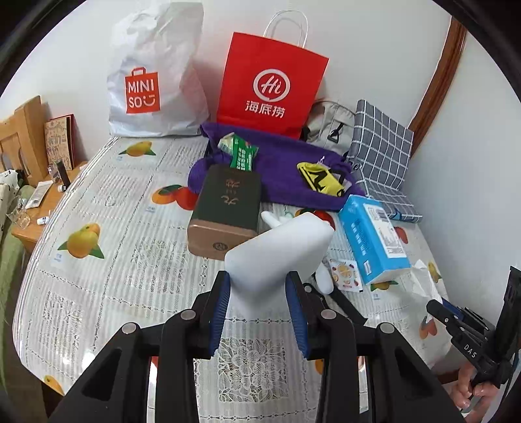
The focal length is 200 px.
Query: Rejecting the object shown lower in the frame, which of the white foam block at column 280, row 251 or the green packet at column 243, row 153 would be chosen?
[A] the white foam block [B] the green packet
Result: [B]
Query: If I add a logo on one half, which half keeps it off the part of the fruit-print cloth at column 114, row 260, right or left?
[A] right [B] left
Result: [A]
